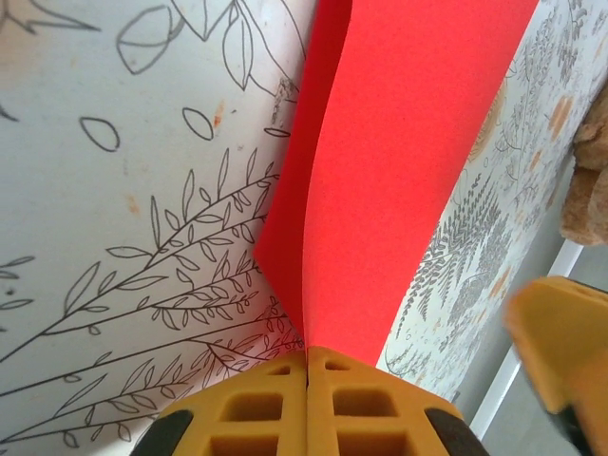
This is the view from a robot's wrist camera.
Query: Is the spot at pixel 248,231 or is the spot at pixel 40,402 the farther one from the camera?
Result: the spot at pixel 248,231
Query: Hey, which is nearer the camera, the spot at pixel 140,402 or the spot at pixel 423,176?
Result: the spot at pixel 140,402
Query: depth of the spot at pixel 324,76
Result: 75 millimeters
